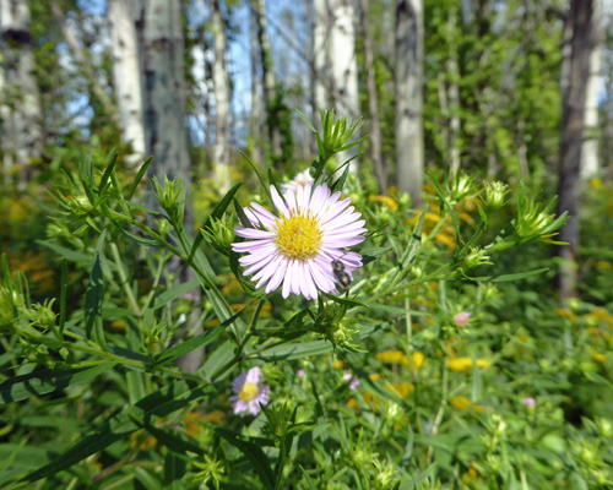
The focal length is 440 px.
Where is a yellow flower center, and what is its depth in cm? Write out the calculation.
Location: (298, 237)
Opposite edges: (277, 223), (318, 248)
Size in the image = sqrt((318 - 277)**2 + (248 - 223)**2) = 48 px
Actual size ~ 1.2 cm
Distance from the camera = focal length * actual size / size in the image = 440 * 1.2 / 48 = 11.0 cm
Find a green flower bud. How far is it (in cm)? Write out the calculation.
Location: (171, 197)
Opposite edges: (164, 175), (182, 223)
Size in the image = sqrt((182 - 164)**2 + (223 - 175)**2) = 51 px
Actual size ~ 1.2 cm
Distance from the camera = focal length * actual size / size in the image = 440 * 1.2 / 51 = 10.4 cm
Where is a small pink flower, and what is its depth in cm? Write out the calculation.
Location: (249, 392)
Opposite edges: (243, 414), (255, 368)
Size in the image = sqrt((255 - 243)**2 + (414 - 368)**2) = 48 px
Actual size ~ 1.8 cm
Distance from the camera = focal length * actual size / size in the image = 440 * 1.8 / 48 = 16.5 cm
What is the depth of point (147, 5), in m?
0.22
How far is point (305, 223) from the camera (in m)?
0.11
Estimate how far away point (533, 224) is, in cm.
10.2
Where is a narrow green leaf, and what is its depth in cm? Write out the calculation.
Location: (128, 423)
Opposite edges: (25, 479), (211, 386)
Size in the image = sqrt((211 - 25)**2 + (479 - 386)**2) = 208 px
Actual size ~ 5.4 cm
Distance from the camera = focal length * actual size / size in the image = 440 * 5.4 / 208 = 11.4 cm
